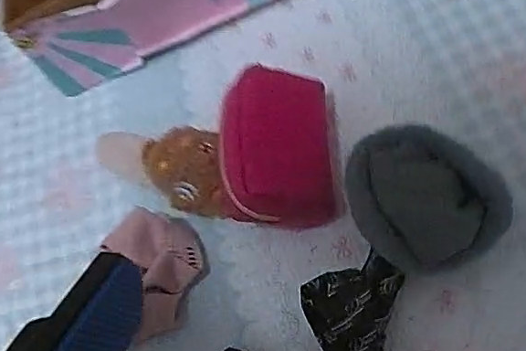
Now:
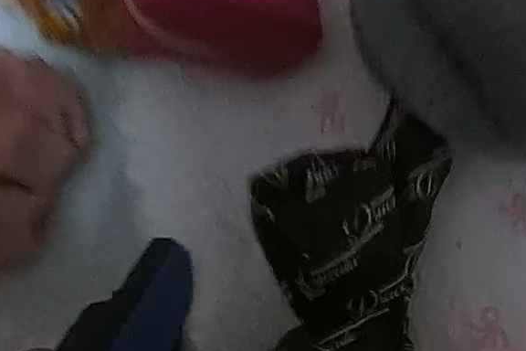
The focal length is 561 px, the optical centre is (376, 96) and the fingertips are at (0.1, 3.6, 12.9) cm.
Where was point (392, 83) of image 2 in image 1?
[369, 240]
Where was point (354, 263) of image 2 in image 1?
[350, 324]
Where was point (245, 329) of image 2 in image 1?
out of view
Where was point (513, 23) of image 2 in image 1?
[424, 211]
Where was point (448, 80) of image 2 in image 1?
[393, 240]
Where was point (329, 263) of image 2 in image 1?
[338, 325]
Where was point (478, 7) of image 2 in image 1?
[405, 204]
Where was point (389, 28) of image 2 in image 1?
[365, 215]
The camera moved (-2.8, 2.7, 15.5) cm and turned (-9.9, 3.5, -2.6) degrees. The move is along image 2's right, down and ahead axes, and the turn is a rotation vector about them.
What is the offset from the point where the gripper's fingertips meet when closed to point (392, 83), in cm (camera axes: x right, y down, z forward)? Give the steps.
Same point in image 1: (369, 240)
Lens distortion: small
With the camera's turn undone = (369, 240) rotated by (9.9, -3.5, 2.6) degrees = (331, 139)
Shift in x = 331 - 392 = -61 px
Pixels from centre = 331 - 376 = -45 px
Depth = (focal length * move right - pixels from centre * move ahead) / shift = (561 * (-2.8) - (-45) * 15.5) / (-61) = (-1570.8 - (-697.5)) / (-61) = -873.3 / (-61) = 14.3 cm
Right of the camera = (x - centre x) * depth / focal length = (392 - 376) * 14.3 / 561 = 0.4 cm
Down from the camera = (y - centre y) * depth / focal length = (83 - 96) * 14.3 / 561 = -0.3 cm
From the fingertips = (right, down, depth) - fingertips = (0.4, -0.3, 14.3) - (0.1, 3.6, 12.9) = (0.3, -3.9, 1.4) cm
If I closed now, would that point be between the fingertips? no
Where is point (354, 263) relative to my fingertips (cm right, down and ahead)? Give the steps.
Same point in image 1: (350, 324)
Lens distortion: too large to triangulate
Depth by eye ≈ 13.4 cm
Right of the camera = (x - centre x) * depth / focal length = (354 - 376) * 13.4 / 561 = -0.5 cm
Down from the camera = (y - centre y) * depth / focal length = (263 - 96) * 13.4 / 561 = 4.0 cm
From the fingertips = (right, down, depth) - fingertips = (-0.5, 4.0, 13.4) - (0.1, 3.6, 12.9) = (-0.6, 0.4, 0.5) cm
If I closed now, would that point be between the fingertips? yes
